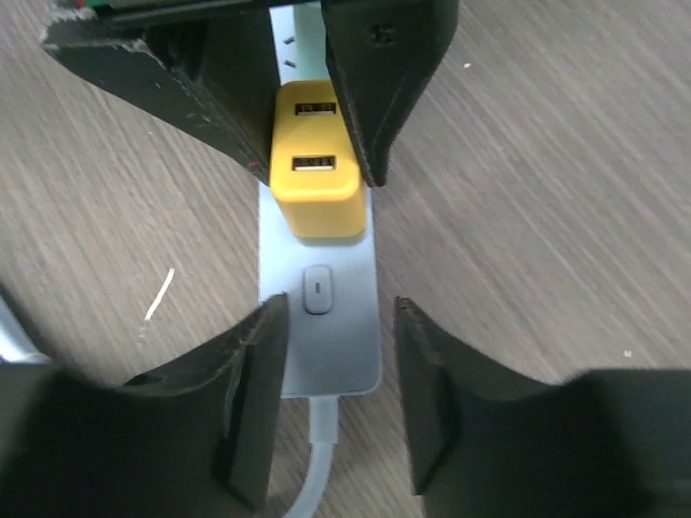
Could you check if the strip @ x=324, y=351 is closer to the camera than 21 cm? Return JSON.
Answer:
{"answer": true}
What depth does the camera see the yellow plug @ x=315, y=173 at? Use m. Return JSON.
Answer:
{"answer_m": 0.117}
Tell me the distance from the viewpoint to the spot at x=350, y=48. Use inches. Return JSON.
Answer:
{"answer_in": 2.9}
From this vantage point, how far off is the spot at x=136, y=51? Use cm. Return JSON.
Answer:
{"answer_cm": 7.5}
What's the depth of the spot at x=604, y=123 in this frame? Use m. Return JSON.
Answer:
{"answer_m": 0.211}
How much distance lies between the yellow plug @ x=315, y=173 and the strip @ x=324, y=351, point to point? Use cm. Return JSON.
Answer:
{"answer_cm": 7.3}
